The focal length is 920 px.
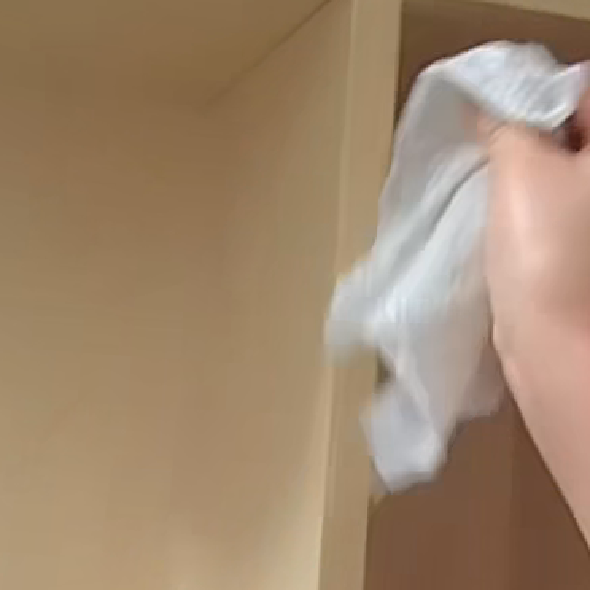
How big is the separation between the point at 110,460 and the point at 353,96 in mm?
416

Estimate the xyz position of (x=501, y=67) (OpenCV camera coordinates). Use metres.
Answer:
(0.073, -0.081, 0.325)

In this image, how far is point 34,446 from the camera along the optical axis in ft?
2.171

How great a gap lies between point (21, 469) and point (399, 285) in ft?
1.416

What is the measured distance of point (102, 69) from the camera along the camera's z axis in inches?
24.22

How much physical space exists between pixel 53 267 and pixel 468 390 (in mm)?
420

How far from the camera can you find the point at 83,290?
670 mm

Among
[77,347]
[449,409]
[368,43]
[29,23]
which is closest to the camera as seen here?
[449,409]

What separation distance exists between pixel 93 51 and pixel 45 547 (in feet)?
1.136

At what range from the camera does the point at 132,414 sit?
681mm

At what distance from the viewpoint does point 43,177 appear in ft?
2.109

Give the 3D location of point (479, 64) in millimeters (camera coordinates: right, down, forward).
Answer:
(66, -82, 328)

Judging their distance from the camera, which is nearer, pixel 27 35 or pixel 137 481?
pixel 27 35

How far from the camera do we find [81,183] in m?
0.655

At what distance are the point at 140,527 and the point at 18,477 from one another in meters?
0.094

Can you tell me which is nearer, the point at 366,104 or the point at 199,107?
the point at 366,104

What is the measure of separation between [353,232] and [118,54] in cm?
33.8

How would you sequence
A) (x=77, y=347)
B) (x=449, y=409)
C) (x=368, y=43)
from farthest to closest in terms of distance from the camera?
(x=77, y=347) → (x=368, y=43) → (x=449, y=409)

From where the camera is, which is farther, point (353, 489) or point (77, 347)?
point (77, 347)

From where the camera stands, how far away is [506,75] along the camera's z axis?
0.323m

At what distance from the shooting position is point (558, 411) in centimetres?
27.6

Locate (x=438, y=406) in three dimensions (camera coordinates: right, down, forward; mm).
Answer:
(47, 36, 303)

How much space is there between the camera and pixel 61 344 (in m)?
0.666
